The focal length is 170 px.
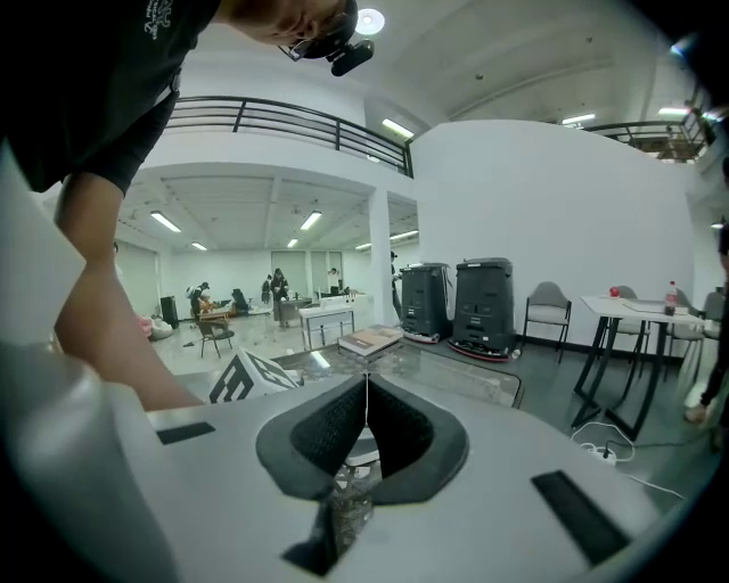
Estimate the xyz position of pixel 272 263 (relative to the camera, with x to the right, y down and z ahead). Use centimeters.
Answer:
(-289.6, -85.1, 497.7)

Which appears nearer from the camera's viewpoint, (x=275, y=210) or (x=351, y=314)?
(x=351, y=314)

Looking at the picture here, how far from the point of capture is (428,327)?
2.09m

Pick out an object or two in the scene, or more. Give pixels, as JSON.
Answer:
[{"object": "bare forearm", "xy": [109, 319]}]

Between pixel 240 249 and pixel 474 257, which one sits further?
pixel 240 249

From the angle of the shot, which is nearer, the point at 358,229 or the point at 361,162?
the point at 361,162

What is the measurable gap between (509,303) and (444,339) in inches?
37.98

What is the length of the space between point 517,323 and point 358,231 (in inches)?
176.65

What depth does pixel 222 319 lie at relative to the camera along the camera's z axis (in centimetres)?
407.1

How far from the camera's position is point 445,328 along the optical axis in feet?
7.24

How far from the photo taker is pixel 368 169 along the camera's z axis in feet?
7.59

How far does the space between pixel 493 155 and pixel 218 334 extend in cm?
547.0

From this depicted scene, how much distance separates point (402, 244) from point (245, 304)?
234.16 inches

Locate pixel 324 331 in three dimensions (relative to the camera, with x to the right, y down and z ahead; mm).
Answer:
(-573, 568, 2310)

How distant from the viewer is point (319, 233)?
5062mm

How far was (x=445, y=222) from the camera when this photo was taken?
98.33 inches

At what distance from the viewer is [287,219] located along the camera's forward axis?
387.5cm

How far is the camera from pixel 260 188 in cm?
235.4
